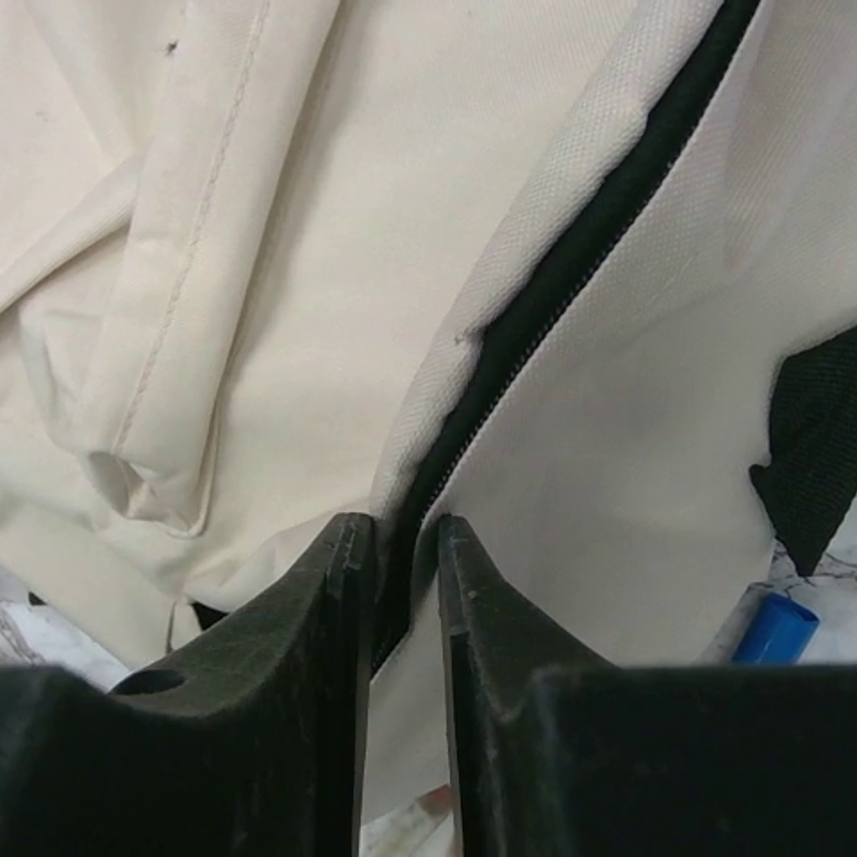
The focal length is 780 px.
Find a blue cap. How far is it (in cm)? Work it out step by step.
Position in the image: (782, 625)
Edges: (751, 625), (803, 652)
Apparent size = √((803 − 751)² + (652 − 625)²) = 59 px
Physical size ≈ 1.6 cm
Distance from the camera = focal length × physical size / apparent size = 780 × 1.6 / 59 = 21.2 cm
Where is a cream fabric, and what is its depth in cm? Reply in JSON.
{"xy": [190, 215], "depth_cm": 22.6}
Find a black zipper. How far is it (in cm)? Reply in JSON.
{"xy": [593, 232], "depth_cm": 12.1}
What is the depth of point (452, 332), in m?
0.131
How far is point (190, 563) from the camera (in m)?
0.295
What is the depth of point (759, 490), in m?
0.202
